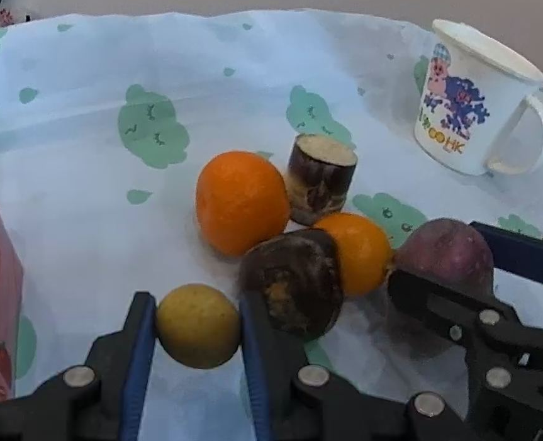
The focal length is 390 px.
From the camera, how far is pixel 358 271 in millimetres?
157

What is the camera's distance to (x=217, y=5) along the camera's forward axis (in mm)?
1099

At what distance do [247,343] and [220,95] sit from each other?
20.2 cm

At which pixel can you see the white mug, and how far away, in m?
(470, 100), 0.237 m

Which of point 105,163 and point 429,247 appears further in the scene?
point 105,163

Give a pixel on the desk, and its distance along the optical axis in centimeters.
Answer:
[95,104], 22.7 centimeters

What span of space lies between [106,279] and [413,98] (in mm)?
299

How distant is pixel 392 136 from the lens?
294 mm

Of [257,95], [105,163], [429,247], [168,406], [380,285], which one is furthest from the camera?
[257,95]

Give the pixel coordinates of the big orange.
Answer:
[241,201]

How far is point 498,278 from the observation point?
0.662 ft

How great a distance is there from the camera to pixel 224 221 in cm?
15.9

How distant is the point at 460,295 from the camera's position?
119 mm

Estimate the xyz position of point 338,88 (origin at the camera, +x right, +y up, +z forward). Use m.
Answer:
(0.057, 0.105, 0.297)

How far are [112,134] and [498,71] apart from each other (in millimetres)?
260

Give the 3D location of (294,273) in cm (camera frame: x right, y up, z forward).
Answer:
(0.8, -1.9, 13.9)

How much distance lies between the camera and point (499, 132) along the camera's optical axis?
245 millimetres

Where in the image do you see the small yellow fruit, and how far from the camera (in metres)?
(197, 324), 0.103 metres

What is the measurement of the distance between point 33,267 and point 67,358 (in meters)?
0.051

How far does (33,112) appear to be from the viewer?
208 mm

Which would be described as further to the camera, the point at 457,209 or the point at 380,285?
the point at 457,209
